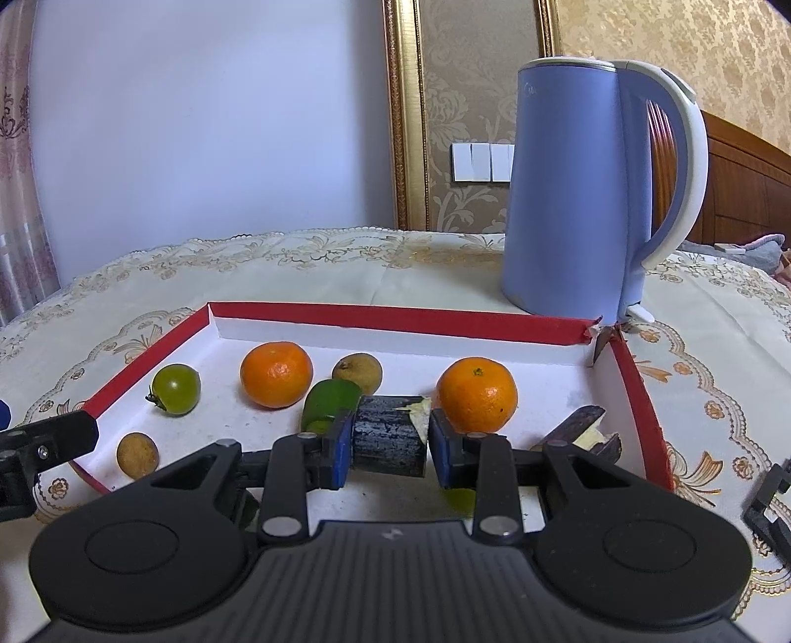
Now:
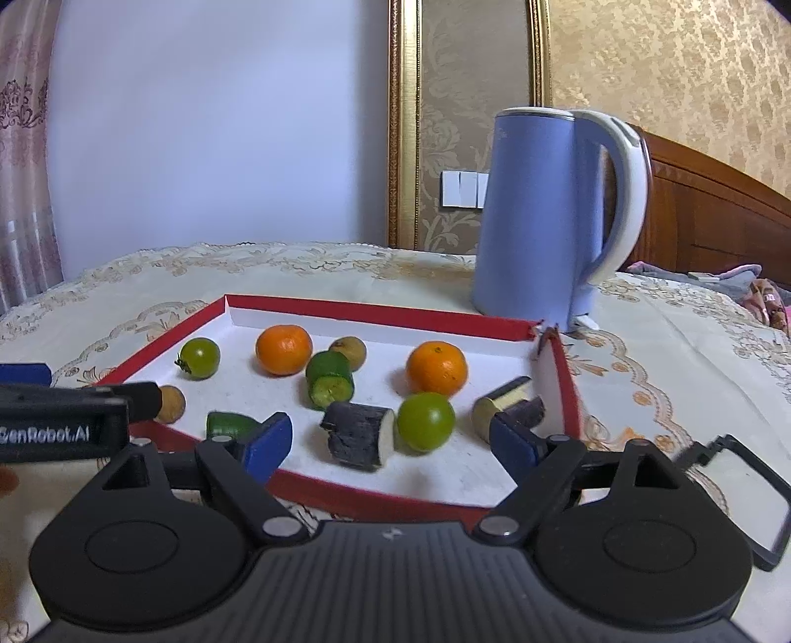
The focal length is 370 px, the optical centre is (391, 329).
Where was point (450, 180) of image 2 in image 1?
[460, 153]
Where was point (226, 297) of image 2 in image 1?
[210, 306]
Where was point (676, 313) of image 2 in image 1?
[722, 295]
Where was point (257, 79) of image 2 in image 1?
[244, 62]
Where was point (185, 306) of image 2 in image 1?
[169, 316]
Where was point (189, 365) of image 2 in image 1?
[162, 400]
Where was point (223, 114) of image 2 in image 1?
[211, 101]
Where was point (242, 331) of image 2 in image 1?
[232, 346]
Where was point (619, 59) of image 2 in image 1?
[629, 21]
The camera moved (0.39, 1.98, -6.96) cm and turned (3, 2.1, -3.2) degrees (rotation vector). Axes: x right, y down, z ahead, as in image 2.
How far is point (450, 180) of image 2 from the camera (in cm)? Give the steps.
Match in image 1: (460, 153)
Lens distortion: too large to triangulate
Estimated depth ≈ 84.4 cm
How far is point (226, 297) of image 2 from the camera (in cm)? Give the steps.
Match in image 1: (210, 306)
Lens distortion: too large to triangulate
Estimated depth ≈ 36.5 cm
